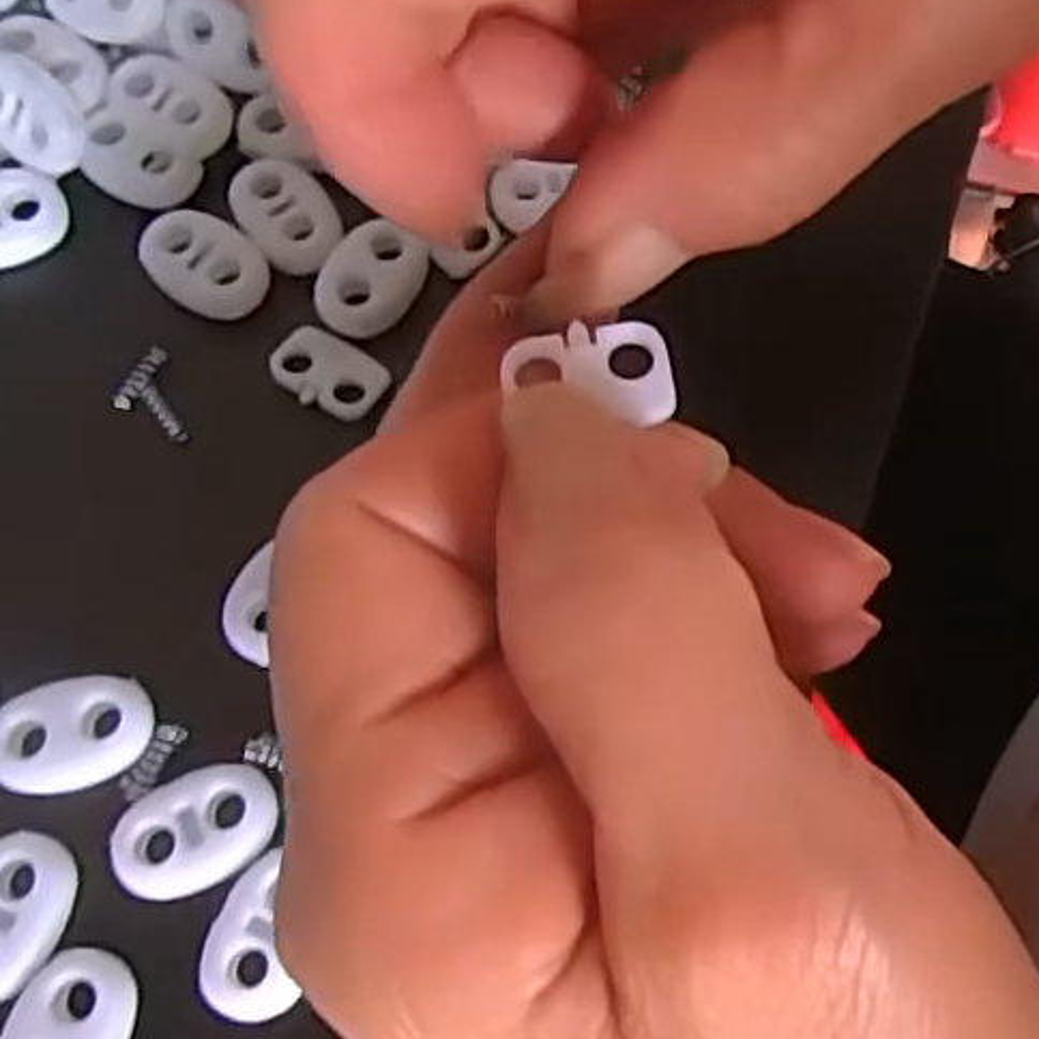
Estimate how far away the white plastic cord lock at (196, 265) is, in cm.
20.2
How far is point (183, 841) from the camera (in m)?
0.17
